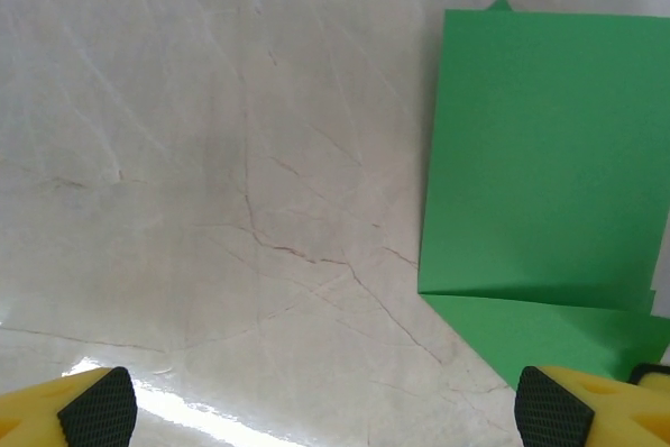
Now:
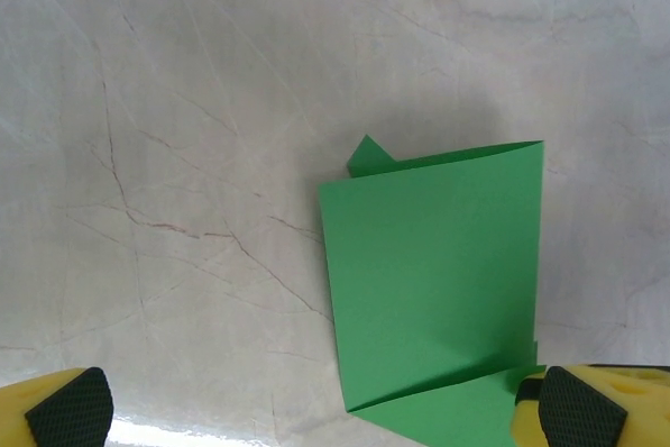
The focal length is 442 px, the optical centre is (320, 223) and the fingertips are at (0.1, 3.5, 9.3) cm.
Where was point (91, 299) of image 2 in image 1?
[214, 311]
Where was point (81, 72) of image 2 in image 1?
[227, 103]
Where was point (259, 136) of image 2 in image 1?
[382, 168]
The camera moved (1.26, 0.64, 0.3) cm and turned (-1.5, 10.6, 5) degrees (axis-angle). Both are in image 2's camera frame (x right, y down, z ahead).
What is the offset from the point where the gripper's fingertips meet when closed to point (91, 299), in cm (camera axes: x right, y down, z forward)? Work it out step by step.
In image 1: (214, 311)
Lens distortion: small
Without the rotation = (214, 311) rotated by (1.5, -10.6, -5) degrees = (132, 317)
Shift in x = 132 − 91 = 41 px
Pixels from centre = 132 − 320 = -188 px
Depth = (focal length × move right − pixels from centre × move ahead) ÷ shift = (442 × 1.26 − (-188) × 0.3) ÷ 41 = (556.92 − (-56.4)) ÷ 41 = 613.32 ÷ 41 = 15.0 cm
Right of the camera = (x − centre x) × depth ÷ focal length = (91 − 320) × 15.0 ÷ 442 = -7.8 cm
Down from the camera = (y − centre y) × depth ÷ focal length = (299 − 223) × 15.0 ÷ 442 = 2.6 cm
From the fingertips = (right, down, depth) − fingertips = (-7.8, 2.6, 15.0) − (0.1, 3.5, 9.3) = (-7.9, -0.9, 5.7) cm
Between the fingers? no
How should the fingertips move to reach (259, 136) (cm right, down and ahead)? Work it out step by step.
In image 1: (382, 168)
Lens distortion: small
Without the rotation = (382, 168) rotated by (1.5, -10.6, -5) degrees = (294, 155)
Shift in x = 294 − 259 = 35 px
Pixels from centre = 294 − 320 = -26 px
Depth = (focal length × move right − pixels from centre × move ahead) ÷ shift = (442 × 1.26 − (-26) × 0.3) ÷ 35 = (556.92 − (-7.8)) ÷ 35 = 564.72 ÷ 35 = 16.1 cm
Right of the camera = (x − centre x) × depth ÷ focal length = (259 − 320) × 16.1 ÷ 442 = -2.2 cm
Down from the camera = (y − centre y) × depth ÷ focal length = (136 − 223) × 16.1 ÷ 442 = -3.2 cm
From the fingertips = (right, down, depth) − fingertips = (-2.2, -3.2, 16.1) − (0.1, 3.5, 9.3) = (-2.3, -6.7, 6.8) cm
Between the fingers? no
